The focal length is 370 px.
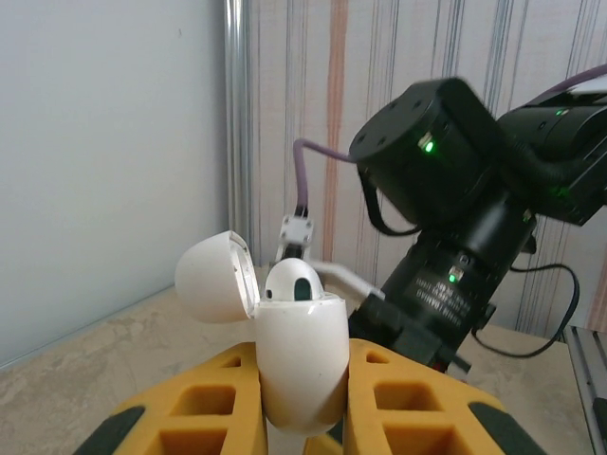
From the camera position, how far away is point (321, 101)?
80.4 centimetres

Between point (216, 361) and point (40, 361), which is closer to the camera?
point (216, 361)

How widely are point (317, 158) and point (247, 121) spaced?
20.9 centimetres

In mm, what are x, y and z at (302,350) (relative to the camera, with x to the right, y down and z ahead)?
(0, 24, 71)

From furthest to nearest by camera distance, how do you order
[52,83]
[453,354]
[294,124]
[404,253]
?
[294,124], [404,253], [52,83], [453,354]

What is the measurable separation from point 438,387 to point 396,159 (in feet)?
0.463

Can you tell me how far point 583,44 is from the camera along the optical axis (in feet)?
1.886

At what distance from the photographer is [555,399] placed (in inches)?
18.97

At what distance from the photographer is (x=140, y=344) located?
0.581 meters

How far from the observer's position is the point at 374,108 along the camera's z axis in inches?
29.64

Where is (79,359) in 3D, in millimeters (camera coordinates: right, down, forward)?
(-326, 199, 541)

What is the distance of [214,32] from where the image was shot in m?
0.878

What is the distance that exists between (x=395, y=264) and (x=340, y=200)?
0.185 metres

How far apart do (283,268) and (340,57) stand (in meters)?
0.774

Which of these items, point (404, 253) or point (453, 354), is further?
point (404, 253)

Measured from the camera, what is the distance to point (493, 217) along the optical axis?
0.704 feet

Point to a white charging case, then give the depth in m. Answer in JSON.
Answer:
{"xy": [302, 365], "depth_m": 0.071}

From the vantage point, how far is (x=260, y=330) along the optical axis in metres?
0.075
